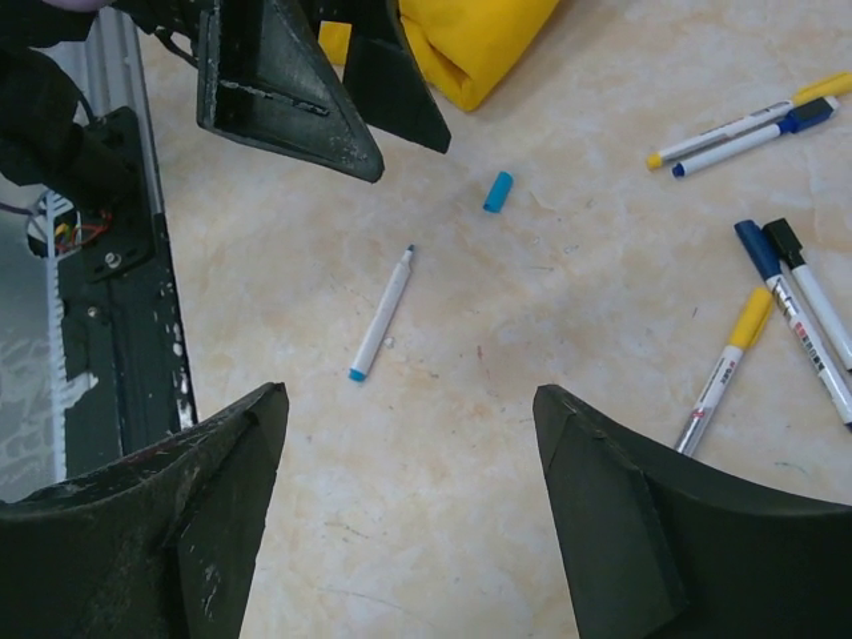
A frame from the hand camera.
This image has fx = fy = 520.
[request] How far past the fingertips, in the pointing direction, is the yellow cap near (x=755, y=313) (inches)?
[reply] 4.9 in
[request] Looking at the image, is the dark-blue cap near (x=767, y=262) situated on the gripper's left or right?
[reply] Right
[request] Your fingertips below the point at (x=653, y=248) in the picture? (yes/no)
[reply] Yes
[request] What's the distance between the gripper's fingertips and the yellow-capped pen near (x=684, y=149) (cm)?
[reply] 31.7 cm
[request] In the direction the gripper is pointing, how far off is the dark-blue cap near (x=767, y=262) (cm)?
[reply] 15.4 cm
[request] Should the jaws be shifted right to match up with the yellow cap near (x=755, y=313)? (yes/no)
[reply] Yes
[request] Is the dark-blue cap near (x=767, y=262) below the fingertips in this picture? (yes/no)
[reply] No
